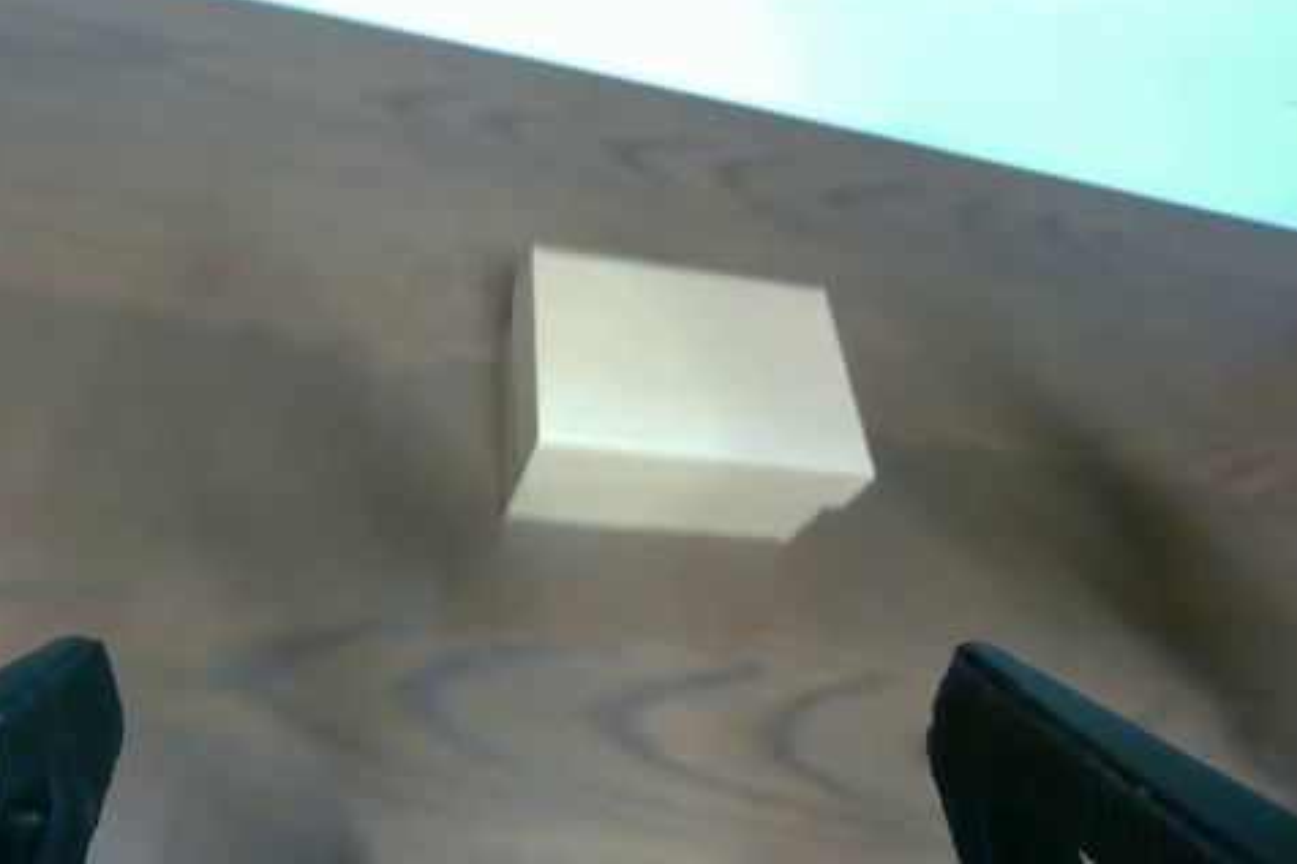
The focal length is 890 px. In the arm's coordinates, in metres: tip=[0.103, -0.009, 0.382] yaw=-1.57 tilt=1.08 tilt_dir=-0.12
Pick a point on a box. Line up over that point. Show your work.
Box: pixel (685, 429)
Spot straight below the gripper: below the image
Gap right in the image ~ 0.159 m
Gap up in the image ~ 0.225 m
Image right, in the arm's axes = (cos(yaw), sin(yaw)) = (cos(-1.57), sin(-1.57)) = (0.001, -1.000)
Image up, in the arm's axes = (-sin(yaw), cos(yaw)) = (1.000, 0.001)
Move = gap right * image right + gap up * image up = 0.159 * (0.001, -1.000) + 0.225 * (1.000, 0.001) = (0.225, -0.159) m
Goal = tip + move = (0.103, -0.009) + (0.225, -0.159) = (0.328, -0.168) m
Distance to move = sqrt(0.225**2 + (-0.159)**2) = 0.276 m
Already lined up (within 0.02 m)? 0.276 >= 0.02, so no
